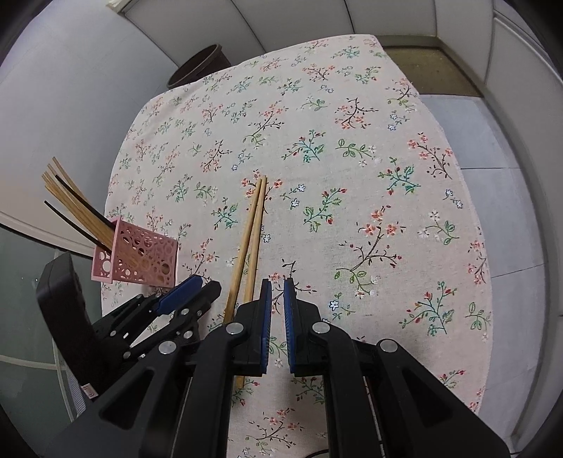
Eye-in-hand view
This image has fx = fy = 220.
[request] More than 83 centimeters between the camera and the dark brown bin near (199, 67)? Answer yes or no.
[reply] No.
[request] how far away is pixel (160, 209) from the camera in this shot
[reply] Around 32 centimeters.
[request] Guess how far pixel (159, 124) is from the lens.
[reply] Around 40 centimeters.
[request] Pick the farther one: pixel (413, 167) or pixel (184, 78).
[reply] Pixel (184, 78).
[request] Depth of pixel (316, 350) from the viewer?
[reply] Around 7 centimeters.
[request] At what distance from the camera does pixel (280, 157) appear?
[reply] Around 25 centimeters.
